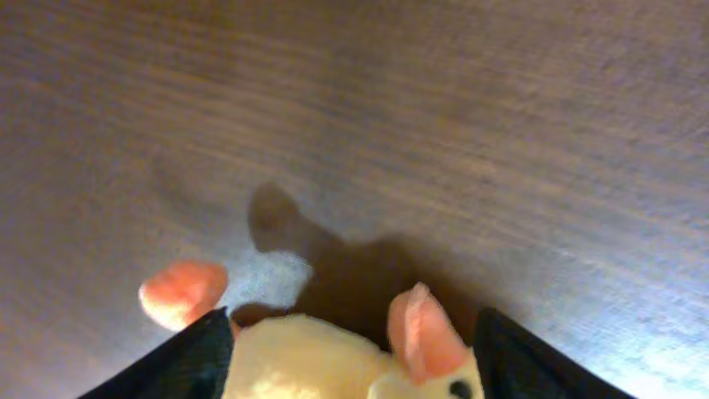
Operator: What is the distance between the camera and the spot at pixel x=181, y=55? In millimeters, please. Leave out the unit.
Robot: 157
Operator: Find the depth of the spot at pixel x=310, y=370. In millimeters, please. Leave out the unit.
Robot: 128
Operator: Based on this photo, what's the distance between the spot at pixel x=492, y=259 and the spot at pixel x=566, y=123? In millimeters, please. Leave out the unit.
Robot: 54
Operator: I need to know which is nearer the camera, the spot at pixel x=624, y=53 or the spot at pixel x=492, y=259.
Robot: spot at pixel x=624, y=53
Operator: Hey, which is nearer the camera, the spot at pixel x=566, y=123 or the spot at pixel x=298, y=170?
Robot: spot at pixel x=566, y=123
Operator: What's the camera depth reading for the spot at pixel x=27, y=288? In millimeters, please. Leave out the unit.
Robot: 260
